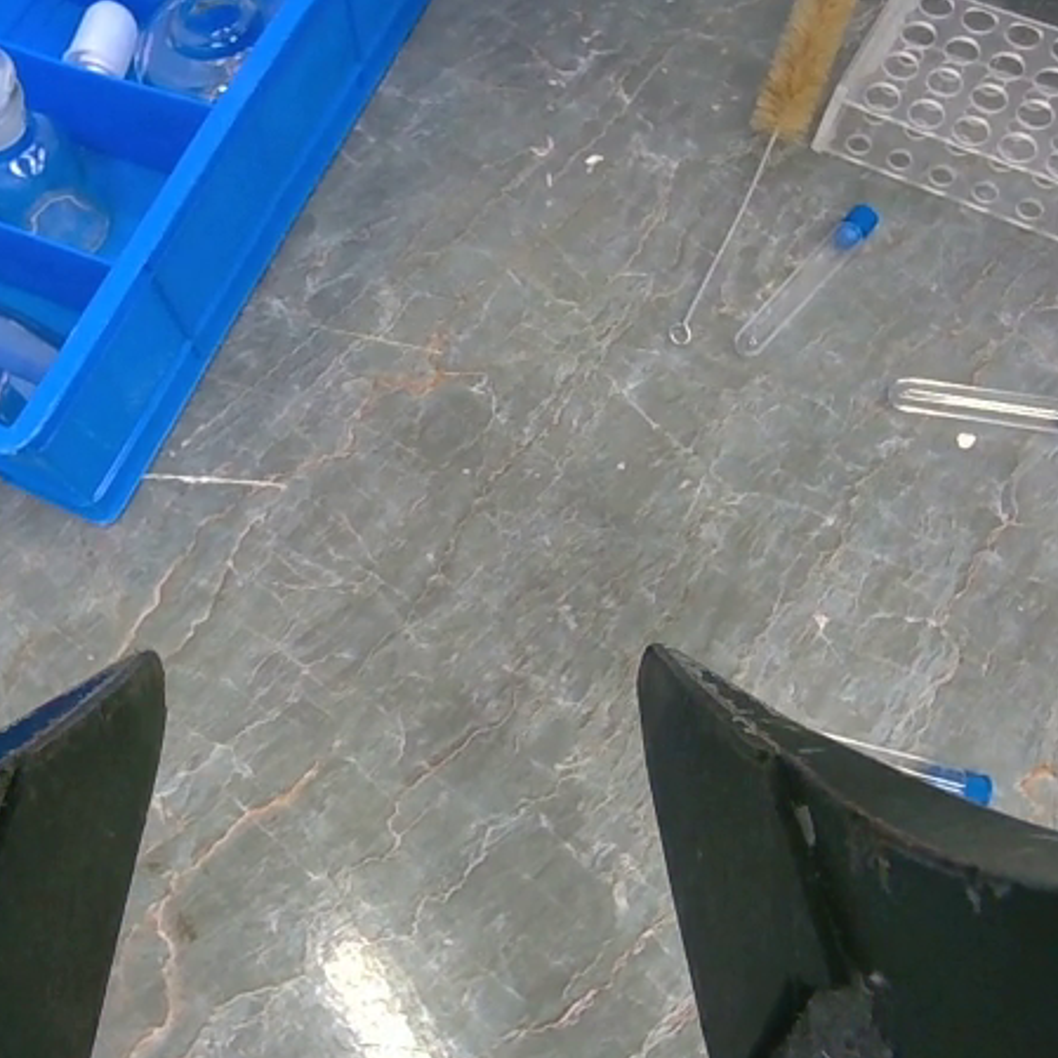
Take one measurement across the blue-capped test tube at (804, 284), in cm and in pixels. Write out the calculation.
Physical span: about 8.6 cm
Opposite edges: (740, 354), (874, 208)
Apparent span = sqrt((874 - 740)^2 + (354 - 208)^2) = 198 px
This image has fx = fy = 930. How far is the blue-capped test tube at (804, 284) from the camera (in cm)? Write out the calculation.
Distance from the camera = focal length * physical span / apparent span = 930 * 8.6 / 198 = 40.4 cm
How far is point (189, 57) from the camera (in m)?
0.390
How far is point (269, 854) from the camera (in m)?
0.339
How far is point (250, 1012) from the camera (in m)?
0.322
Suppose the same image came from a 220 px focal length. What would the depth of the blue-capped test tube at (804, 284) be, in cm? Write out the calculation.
Distance from the camera = focal length * physical span / apparent span = 220 * 8.6 / 198 = 9.6 cm
